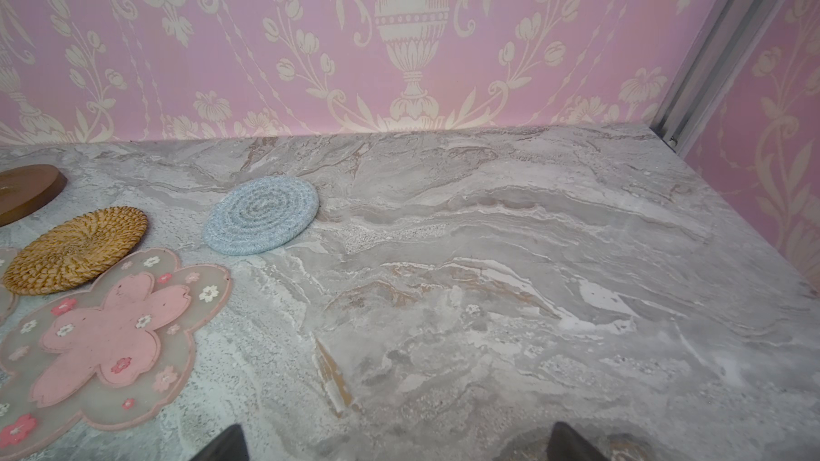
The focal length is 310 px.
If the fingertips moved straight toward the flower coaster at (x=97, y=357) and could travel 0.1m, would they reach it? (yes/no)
No.

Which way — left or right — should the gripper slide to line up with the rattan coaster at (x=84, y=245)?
Left.

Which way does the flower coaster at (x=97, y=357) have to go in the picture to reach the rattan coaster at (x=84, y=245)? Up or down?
Up.

